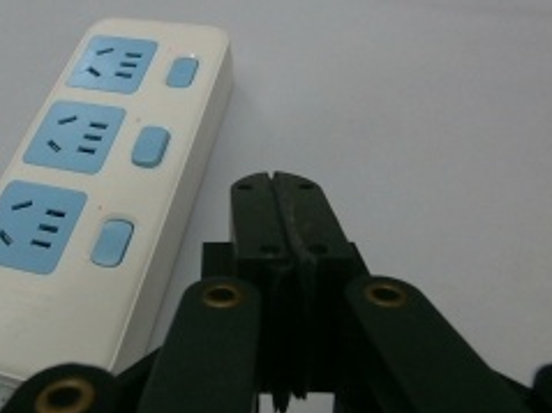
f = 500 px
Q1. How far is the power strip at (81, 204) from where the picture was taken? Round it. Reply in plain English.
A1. From the viewpoint of this photo, the power strip at (81, 204) is 18 cm away.

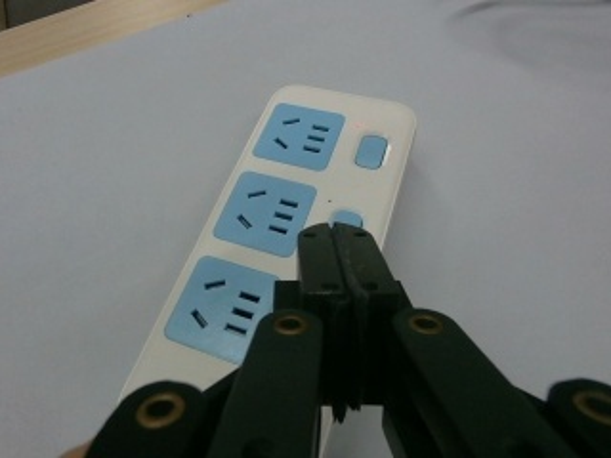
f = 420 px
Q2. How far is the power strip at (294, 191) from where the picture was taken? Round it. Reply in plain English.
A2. From the viewpoint of this photo, the power strip at (294, 191) is 17 cm away.

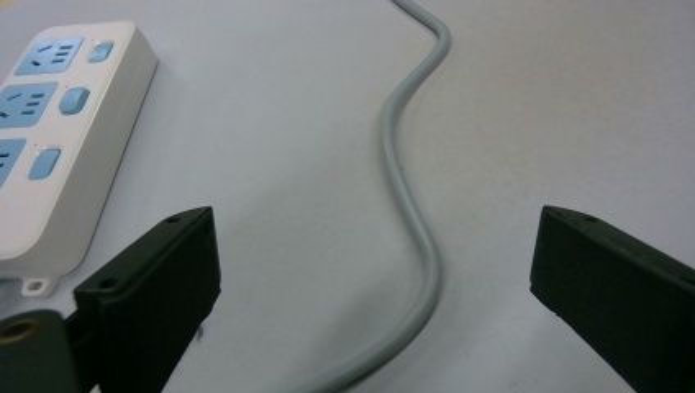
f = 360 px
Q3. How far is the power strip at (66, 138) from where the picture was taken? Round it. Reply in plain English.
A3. From the viewpoint of this photo, the power strip at (66, 138) is 18 cm away.

